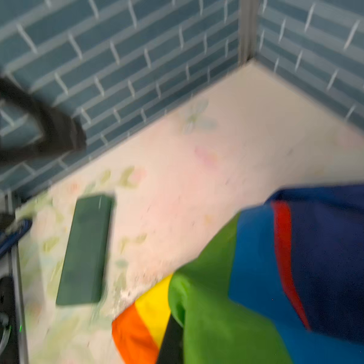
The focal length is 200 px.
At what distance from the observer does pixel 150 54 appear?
0.473 meters

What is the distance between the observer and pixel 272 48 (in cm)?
51.9

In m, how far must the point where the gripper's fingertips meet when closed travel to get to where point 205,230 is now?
0.283

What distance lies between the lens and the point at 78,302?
1.090ft

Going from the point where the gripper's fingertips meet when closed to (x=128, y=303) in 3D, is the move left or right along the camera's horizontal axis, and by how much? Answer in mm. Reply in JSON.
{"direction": "left", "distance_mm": 89}

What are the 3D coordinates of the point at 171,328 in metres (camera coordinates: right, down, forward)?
(-0.004, 0.049, 0.072)

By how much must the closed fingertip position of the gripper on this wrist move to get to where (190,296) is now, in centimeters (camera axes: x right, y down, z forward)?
(0.5, -0.3, 0.2)

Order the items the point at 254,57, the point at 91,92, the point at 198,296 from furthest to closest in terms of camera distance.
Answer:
1. the point at 254,57
2. the point at 91,92
3. the point at 198,296

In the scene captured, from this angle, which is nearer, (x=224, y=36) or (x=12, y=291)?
(x=12, y=291)

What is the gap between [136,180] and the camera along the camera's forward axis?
45.6cm

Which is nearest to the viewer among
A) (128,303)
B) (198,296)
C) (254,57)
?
(198,296)

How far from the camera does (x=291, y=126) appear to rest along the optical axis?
0.440 metres

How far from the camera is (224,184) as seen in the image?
1.337 feet

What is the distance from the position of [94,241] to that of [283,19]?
589 mm

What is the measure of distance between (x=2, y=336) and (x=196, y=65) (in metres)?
0.658

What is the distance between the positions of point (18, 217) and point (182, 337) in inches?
21.99

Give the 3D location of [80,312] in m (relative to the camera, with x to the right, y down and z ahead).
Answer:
(-0.176, 0.212, 0.348)

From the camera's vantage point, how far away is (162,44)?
1.553 ft

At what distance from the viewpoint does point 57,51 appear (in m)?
0.385

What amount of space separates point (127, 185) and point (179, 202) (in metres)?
0.129

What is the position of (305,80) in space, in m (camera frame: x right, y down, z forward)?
(0.287, -0.220, 0.482)

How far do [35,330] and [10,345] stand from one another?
0.036 meters

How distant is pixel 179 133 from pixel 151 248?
259 mm

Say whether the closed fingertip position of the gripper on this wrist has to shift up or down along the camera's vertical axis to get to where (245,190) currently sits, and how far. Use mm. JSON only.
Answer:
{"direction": "up", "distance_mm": 37}

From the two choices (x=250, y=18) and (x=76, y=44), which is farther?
(x=250, y=18)

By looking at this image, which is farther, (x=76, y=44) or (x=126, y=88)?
(x=126, y=88)

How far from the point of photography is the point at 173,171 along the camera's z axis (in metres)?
0.448
